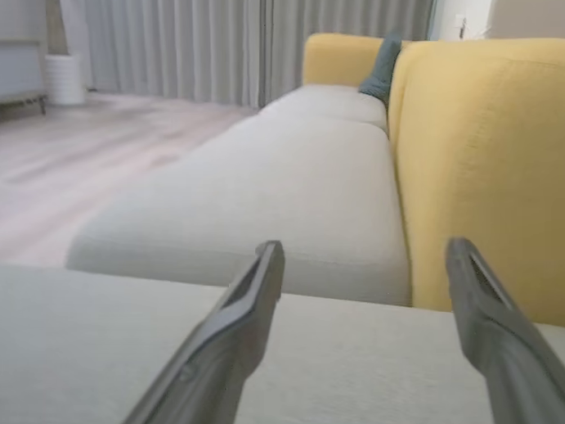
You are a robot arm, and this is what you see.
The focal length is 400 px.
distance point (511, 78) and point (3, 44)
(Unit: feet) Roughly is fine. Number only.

10

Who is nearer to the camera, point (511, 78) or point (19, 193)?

point (511, 78)

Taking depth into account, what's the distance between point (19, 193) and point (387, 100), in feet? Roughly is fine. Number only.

6

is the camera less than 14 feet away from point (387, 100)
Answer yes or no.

yes

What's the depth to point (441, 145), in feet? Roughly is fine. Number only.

2

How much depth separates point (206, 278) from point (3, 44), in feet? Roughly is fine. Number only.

7

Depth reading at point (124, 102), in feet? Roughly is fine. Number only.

12

